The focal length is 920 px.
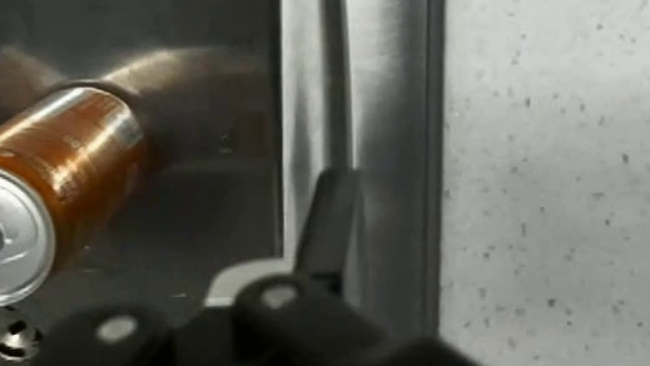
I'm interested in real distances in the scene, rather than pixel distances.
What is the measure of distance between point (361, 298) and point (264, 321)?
0.192 metres

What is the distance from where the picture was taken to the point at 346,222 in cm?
13.7

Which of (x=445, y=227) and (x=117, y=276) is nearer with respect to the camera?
(x=445, y=227)

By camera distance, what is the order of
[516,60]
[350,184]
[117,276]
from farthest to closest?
[117,276] > [516,60] > [350,184]

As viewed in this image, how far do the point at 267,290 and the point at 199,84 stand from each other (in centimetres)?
29.4

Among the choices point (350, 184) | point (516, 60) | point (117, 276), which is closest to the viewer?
point (350, 184)

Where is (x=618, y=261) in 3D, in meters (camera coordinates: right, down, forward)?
(0.096, 0.026, 0.294)

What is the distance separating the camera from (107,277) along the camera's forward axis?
45.1cm

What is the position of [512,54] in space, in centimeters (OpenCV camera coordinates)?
(5.8, -3.9, 27.5)

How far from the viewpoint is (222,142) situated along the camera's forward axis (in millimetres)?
408

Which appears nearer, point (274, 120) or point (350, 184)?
point (350, 184)

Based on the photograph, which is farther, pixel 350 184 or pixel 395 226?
pixel 395 226

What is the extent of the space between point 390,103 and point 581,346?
0.349 feet

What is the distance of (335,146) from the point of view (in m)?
0.290

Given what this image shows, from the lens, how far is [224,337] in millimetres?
118

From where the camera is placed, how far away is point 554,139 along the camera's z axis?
0.929 ft

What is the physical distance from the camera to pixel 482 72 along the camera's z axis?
0.278 metres

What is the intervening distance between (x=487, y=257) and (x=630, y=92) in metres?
0.071

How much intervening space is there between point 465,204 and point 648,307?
7.1 centimetres

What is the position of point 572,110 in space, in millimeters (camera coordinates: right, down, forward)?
(77, -22, 280)

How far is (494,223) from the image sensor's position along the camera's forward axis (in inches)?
11.60

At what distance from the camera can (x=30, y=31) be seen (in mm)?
408

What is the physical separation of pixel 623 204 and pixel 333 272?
186mm
